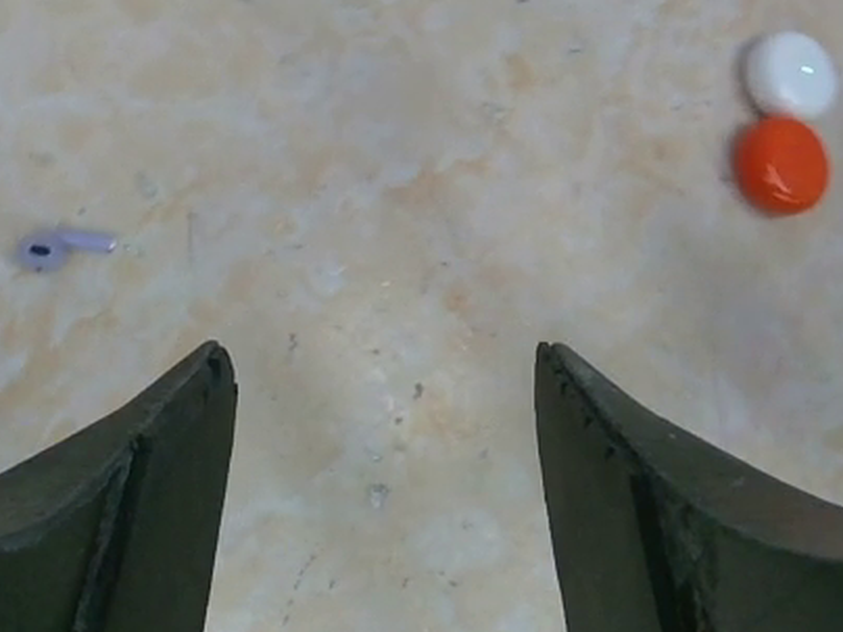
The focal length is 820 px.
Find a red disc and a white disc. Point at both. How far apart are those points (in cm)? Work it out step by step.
Red disc: at (783, 165), depth ≈ 38.9 cm
White disc: at (789, 71), depth ≈ 40.5 cm
Gap across the image ≈ 5.0 cm
Depth gap = 40.5 - 38.9 = 1.6 cm
Distance = sqrt(gap across the image^2 + depth gap^2) = sqrt(5.0^2 + 1.6^2) = 5.2 cm
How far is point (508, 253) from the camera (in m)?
0.351
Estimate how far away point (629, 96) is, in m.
0.392
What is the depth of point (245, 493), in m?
0.294
